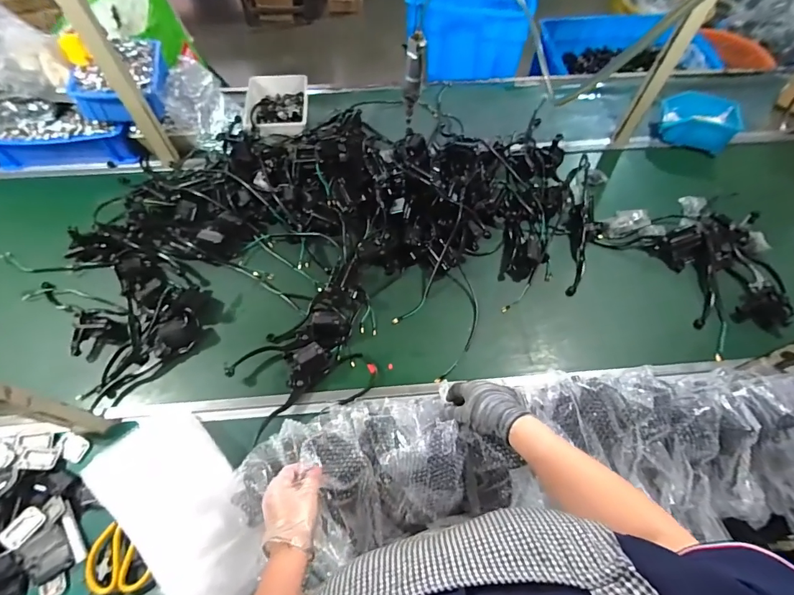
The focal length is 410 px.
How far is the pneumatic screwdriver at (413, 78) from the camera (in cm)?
90.3
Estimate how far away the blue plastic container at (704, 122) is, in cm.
108.6
